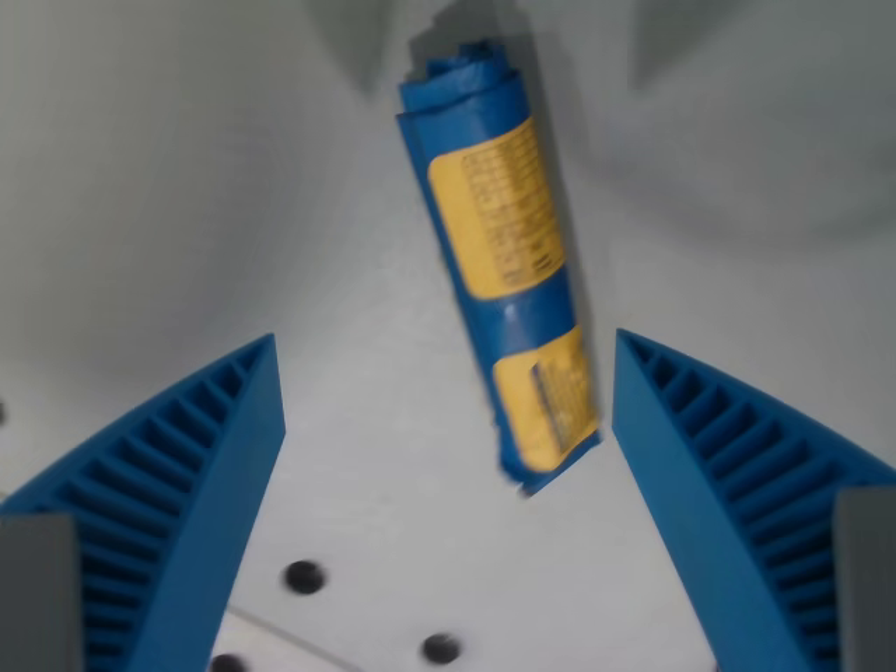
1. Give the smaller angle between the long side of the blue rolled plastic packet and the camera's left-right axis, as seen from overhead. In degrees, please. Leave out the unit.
74
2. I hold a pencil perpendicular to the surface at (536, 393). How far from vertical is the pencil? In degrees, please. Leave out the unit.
2
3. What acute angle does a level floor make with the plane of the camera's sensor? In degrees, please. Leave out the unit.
24
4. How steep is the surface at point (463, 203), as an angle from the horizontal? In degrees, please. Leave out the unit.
19
